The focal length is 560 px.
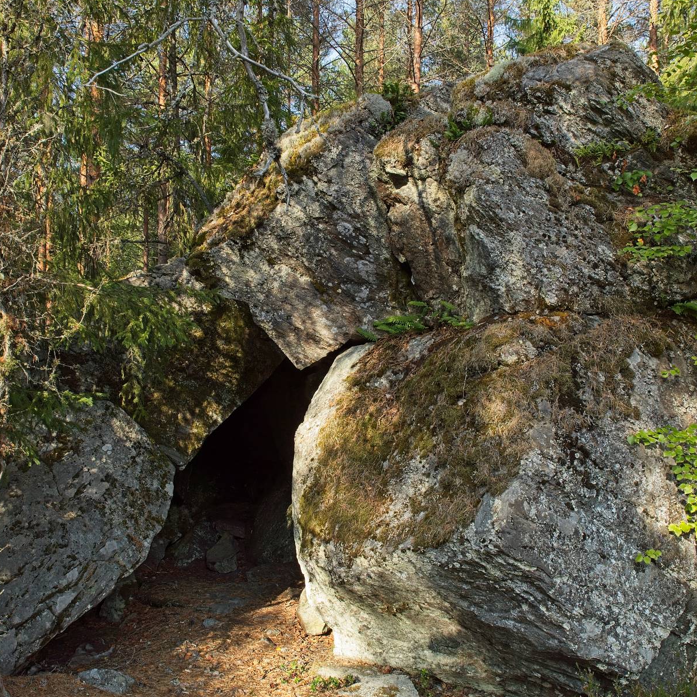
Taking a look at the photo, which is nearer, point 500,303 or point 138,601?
point 500,303

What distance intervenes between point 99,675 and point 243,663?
1.53 metres

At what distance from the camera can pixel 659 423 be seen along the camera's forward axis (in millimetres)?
5328

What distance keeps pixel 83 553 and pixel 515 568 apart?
4934 millimetres

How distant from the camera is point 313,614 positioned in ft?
23.1

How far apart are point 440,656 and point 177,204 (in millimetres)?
8490

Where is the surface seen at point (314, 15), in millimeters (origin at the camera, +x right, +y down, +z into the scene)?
(-821, -7985, 13364)

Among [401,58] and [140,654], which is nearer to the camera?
[140,654]

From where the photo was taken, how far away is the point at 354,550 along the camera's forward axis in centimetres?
555

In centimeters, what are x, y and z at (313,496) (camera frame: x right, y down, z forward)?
(-40, 168, 637)

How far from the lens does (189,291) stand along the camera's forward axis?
7.34 meters

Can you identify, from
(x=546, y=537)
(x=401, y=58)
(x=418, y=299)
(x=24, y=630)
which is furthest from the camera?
(x=401, y=58)

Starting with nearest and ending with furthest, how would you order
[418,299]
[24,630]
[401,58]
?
[24,630] → [418,299] → [401,58]

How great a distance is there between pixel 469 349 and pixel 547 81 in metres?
3.75

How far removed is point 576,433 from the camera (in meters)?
5.21

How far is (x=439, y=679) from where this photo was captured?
5534 mm

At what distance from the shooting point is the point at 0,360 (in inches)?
192

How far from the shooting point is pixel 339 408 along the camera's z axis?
6.74 m

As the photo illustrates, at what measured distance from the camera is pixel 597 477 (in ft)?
16.5

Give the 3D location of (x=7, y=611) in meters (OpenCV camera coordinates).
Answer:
(-3.64, 2.80, 5.97)

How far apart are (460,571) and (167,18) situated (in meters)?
9.04

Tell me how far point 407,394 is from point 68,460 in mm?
4286

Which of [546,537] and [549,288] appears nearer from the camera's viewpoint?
[546,537]
